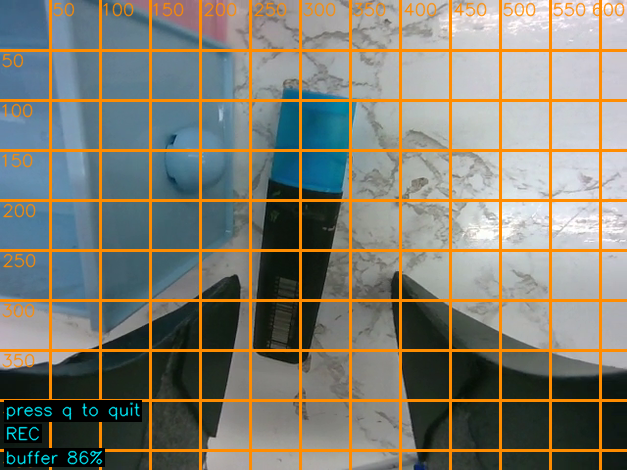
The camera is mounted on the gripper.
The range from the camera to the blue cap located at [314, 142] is 13.1 centimetres.
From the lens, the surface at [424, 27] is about 13.0 centimetres away.
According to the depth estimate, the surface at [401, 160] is 14.1 centimetres from the camera.
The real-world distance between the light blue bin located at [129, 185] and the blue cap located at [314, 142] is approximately 6.1 centimetres.
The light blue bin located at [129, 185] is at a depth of 9.4 centimetres.
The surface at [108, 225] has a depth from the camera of 8.7 centimetres.
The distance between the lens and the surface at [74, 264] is 12.1 centimetres.
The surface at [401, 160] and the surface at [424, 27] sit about 4.5 centimetres from each other.
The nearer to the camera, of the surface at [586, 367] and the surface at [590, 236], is the surface at [586, 367].
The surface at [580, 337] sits 14.4 centimetres from the camera.
